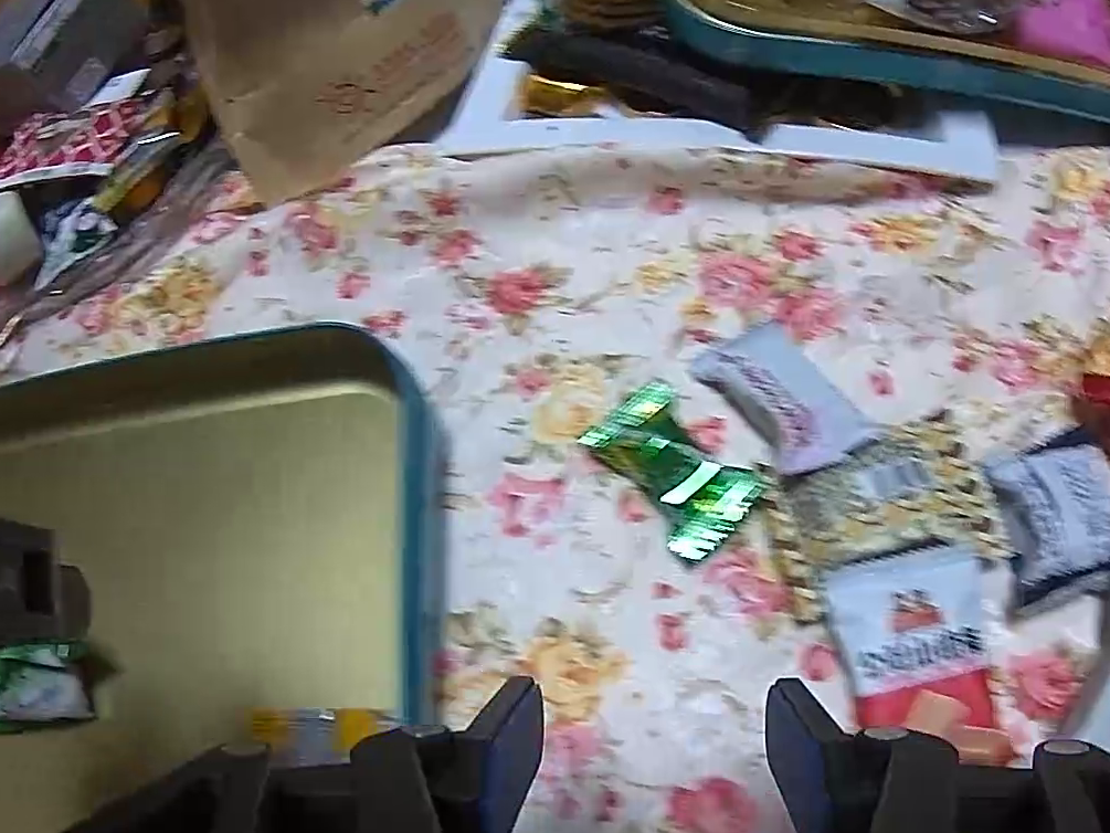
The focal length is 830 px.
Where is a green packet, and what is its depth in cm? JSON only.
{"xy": [30, 683], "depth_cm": 21.4}
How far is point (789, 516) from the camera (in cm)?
24.4
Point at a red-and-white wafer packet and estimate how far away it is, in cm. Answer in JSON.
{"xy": [919, 655], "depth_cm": 21.7}
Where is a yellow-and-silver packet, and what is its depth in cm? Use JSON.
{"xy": [312, 727], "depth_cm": 22.3}
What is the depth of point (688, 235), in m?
0.30
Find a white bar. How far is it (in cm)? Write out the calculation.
Location: (781, 407)
Opposite edges: (754, 429), (819, 370)
Span in pixels = √((819 − 754)² + (429 − 370)²) = 88 px
Real span ≈ 2.8 cm
Distance from the camera = focal length × real span / span in pixels = 830 × 2.8 / 88 = 26.4 cm
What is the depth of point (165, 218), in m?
0.30
